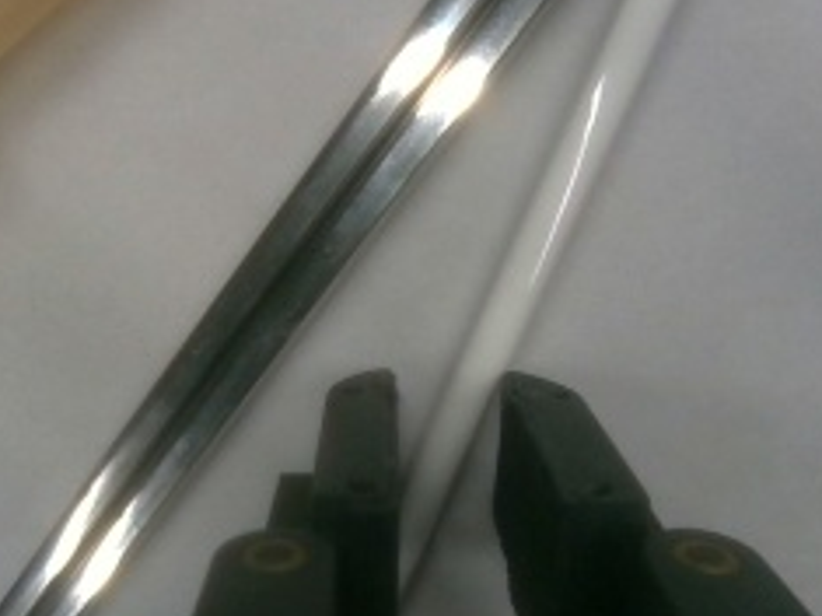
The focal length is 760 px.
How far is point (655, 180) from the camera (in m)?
0.11
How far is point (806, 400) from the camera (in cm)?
10.9
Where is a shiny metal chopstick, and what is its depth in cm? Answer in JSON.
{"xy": [253, 334], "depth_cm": 11.0}
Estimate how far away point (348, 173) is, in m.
0.11
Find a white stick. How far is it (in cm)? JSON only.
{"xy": [578, 173], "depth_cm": 10.8}
